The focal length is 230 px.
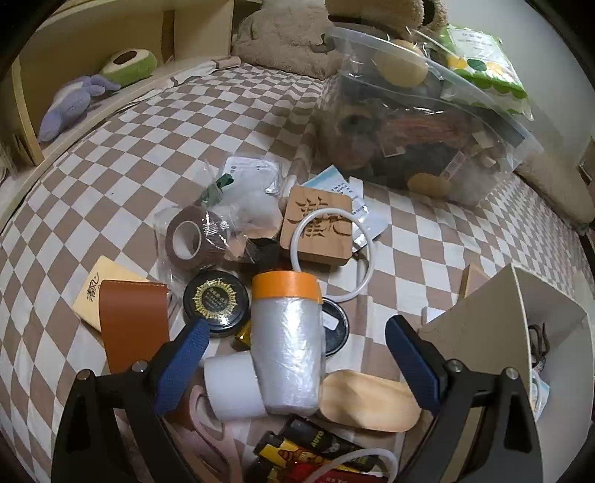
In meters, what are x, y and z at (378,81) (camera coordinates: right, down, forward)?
(0.091, -0.192, 0.185)

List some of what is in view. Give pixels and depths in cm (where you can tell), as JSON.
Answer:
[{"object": "checked bed", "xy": [223, 123], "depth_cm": 31.5}, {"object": "grey cardboard box", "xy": [520, 327]}, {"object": "gold seal", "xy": [215, 301], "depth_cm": 15.3}]

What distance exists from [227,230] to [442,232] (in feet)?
0.925

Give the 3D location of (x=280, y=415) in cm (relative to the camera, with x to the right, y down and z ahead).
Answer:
(-1.0, 11.1, 13.1)

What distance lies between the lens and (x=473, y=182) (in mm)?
286

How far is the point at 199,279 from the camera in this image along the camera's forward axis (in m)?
0.158

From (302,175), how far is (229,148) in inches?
4.42

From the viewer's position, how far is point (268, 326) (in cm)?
12.2

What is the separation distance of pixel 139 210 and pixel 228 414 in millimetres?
207

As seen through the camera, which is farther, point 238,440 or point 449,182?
point 449,182

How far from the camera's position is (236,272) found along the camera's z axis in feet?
0.587

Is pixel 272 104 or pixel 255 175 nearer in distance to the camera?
pixel 255 175

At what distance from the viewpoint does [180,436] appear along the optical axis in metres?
0.098

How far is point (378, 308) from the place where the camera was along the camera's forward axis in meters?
0.197

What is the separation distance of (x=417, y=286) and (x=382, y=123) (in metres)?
0.197

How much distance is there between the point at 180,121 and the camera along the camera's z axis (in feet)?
0.980

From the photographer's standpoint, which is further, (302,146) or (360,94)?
(302,146)

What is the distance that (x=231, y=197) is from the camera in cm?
18.6
